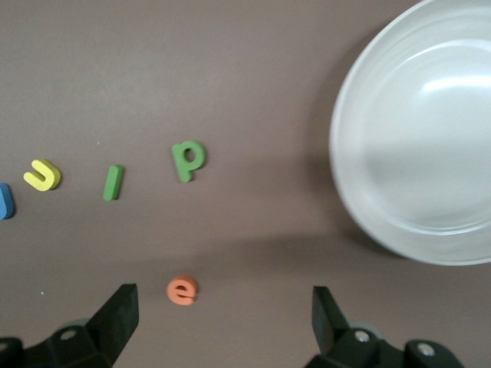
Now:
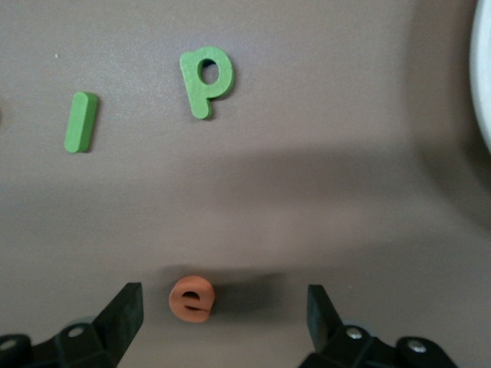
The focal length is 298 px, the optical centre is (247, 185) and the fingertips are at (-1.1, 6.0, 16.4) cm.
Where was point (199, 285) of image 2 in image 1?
[186, 281]
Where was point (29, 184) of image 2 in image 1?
[79, 219]
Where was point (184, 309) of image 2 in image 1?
[177, 296]
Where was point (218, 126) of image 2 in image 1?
[196, 185]
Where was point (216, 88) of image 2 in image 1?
[194, 164]
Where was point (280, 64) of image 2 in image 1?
[233, 150]
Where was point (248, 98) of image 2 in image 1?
[214, 169]
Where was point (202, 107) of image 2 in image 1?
[185, 176]
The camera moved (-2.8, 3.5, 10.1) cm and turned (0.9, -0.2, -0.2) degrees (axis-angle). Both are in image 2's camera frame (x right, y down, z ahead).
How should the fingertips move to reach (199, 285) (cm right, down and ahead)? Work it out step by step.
Same point in image 1: (186, 281)
Lens distortion: small
Without the rotation = (186, 281) rotated by (-0.9, 0.2, 0.2) degrees = (186, 286)
Parallax in x = 186 - 199 = -13 px
Pixels from centre = 186 - 247 = -61 px
Depth = (focal length * move right - pixels from centre * move ahead) / parallax = (298 * (-2.8) - (-61) * 10.1) / (-13) = (-834.4 - (-616.1)) / (-13) = -218.3 / (-13) = 16.8 cm
Right of the camera = (x - centre x) * depth / focal length = (199 - 247) * 16.8 / 298 = -2.7 cm
Down from the camera = (y - centre y) * depth / focal length = (285 - 185) * 16.8 / 298 = 5.6 cm
From the fingertips = (right, down, depth) - fingertips = (-2.7, 5.6, 16.8) - (-1.1, 6.0, 16.4) = (-1.6, -0.4, 0.4) cm
Would the fingertips close on that exact spot? yes
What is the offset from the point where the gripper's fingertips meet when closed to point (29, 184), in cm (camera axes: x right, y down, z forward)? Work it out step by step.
Same point in image 1: (79, 219)
Lens distortion: small
Without the rotation = (79, 219) rotated by (-0.9, 0.2, 0.2) degrees = (80, 223)
Parallax in x = 80 - 29 = 51 px
Pixels from centre = 80 - 247 = -167 px
Depth = (focal length * move right - pixels from centre * move ahead) / parallax = (298 * (-2.8) - (-167) * 10.1) / 51 = (-834.4 - (-1686.7)) / 51 = 852.3 / 51 = 16.7 cm
Right of the camera ≈ -12.4 cm
Down from the camera ≈ 0.0 cm
From the fingertips = (right, down, depth) - fingertips = (-12.4, 0.0, 16.7) - (-1.1, 6.0, 16.4) = (-11.3, -6.0, 0.3) cm
Would the fingertips close on that exact spot? no
